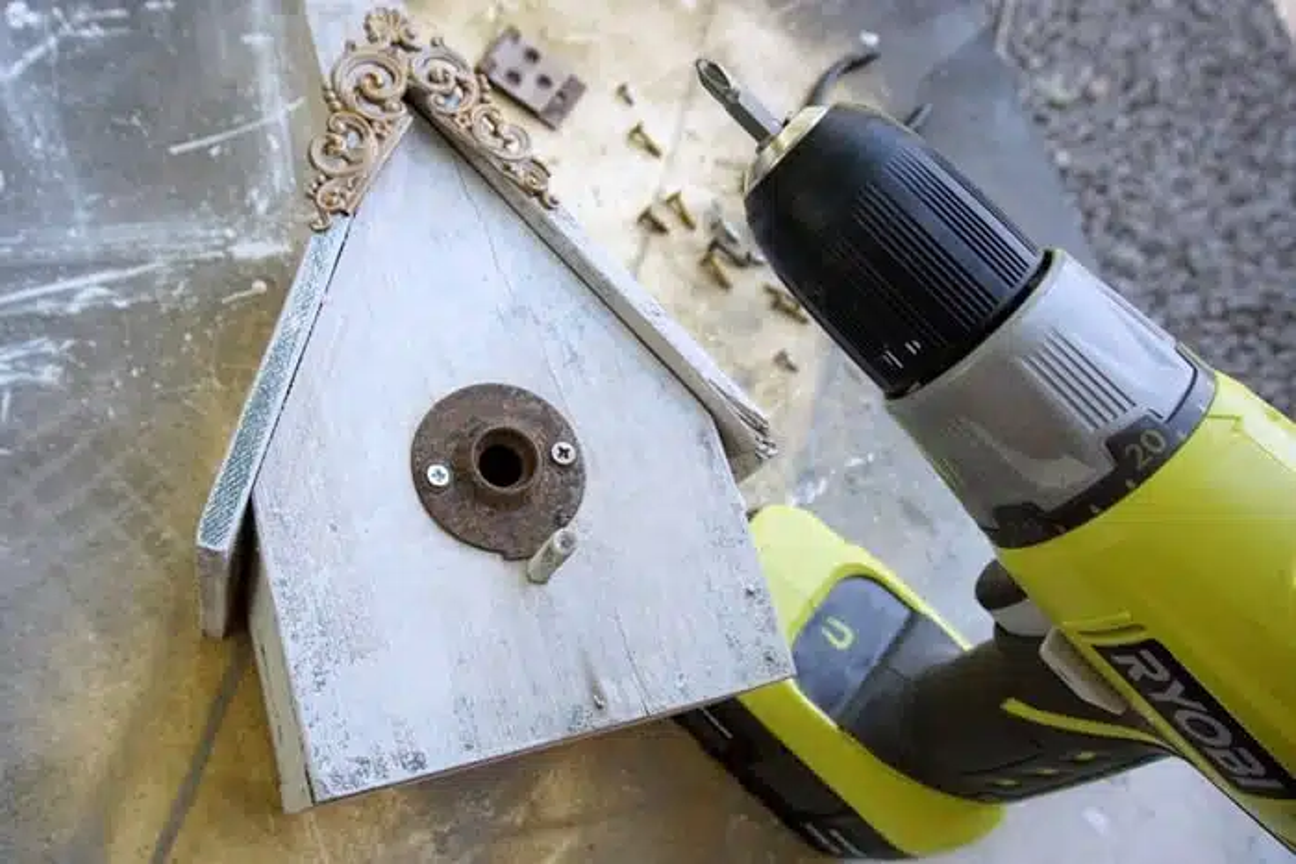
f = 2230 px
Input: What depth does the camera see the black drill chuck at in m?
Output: 0.46
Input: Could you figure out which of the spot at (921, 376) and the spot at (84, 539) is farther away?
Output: spot at (84, 539)
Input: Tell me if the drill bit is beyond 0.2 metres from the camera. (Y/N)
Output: Y.
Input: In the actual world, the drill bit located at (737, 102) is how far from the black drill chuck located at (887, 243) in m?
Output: 0.05
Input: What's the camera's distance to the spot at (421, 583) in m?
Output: 0.48
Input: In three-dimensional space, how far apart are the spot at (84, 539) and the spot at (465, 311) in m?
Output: 0.13
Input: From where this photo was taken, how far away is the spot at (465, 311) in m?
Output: 0.50
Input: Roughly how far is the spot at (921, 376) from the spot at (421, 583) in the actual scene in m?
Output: 0.12
